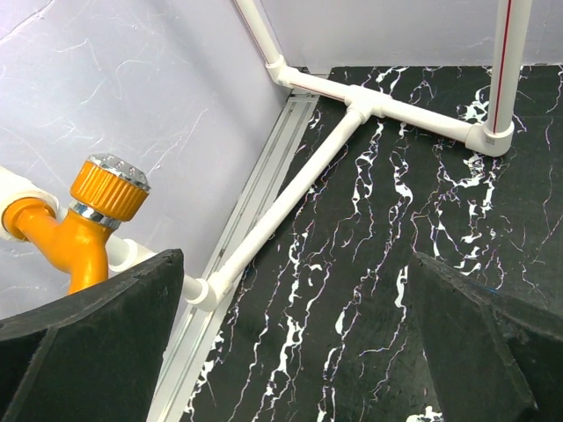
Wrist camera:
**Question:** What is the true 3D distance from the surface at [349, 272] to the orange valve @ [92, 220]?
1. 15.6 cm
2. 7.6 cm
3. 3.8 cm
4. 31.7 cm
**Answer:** 4

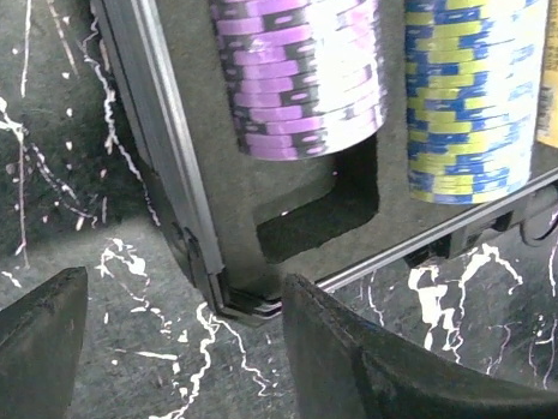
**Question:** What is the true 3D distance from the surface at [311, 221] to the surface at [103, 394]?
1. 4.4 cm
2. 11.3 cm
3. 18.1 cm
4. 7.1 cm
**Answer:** 2

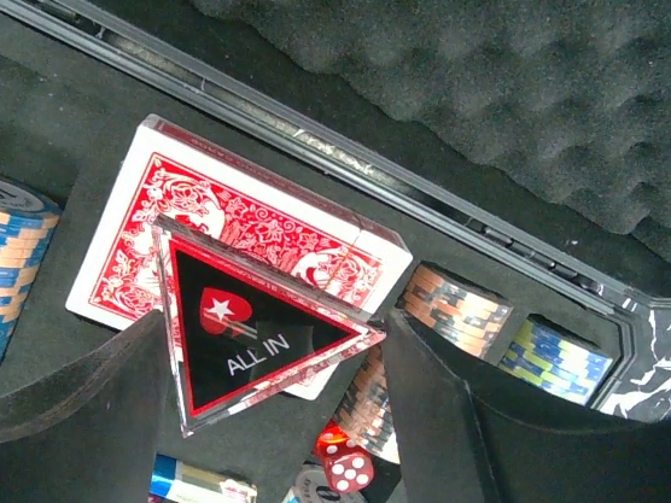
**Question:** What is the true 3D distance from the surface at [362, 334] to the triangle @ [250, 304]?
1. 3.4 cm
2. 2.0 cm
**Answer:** 1

